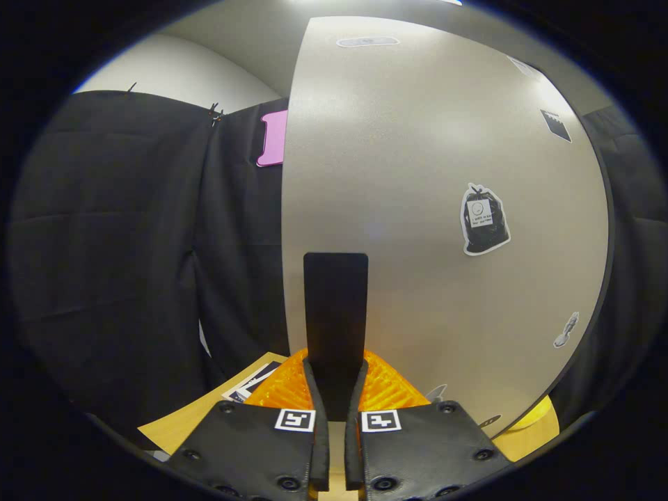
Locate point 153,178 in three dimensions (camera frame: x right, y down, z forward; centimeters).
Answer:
(-91.6, -42.1, 80.6)

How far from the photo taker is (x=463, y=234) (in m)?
0.115

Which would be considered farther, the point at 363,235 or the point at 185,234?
the point at 185,234

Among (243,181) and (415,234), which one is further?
(243,181)

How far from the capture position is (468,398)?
0.400 ft

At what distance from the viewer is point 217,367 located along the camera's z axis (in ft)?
2.800

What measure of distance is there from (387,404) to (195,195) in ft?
3.559

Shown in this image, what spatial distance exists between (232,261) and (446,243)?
2.793 ft

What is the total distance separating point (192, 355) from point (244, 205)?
833mm

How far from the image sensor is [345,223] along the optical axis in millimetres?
127

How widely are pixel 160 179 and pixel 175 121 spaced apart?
368 mm

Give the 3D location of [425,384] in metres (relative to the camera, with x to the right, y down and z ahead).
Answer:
(0.067, 0.111, 0.127)

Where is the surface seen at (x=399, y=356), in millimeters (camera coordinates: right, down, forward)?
(43, 79, 128)

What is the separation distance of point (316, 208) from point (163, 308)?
3.495ft

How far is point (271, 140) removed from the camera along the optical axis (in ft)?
2.371

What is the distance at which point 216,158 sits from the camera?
0.858m

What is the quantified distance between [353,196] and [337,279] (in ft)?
0.191

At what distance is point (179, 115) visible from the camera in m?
0.751

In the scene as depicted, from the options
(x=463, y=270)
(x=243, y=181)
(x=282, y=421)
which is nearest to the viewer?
(x=282, y=421)

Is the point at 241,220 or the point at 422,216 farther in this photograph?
the point at 241,220

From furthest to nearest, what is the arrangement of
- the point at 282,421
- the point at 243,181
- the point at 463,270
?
the point at 243,181
the point at 463,270
the point at 282,421

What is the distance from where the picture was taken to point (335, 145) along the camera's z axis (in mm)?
123

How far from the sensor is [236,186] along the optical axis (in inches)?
32.68
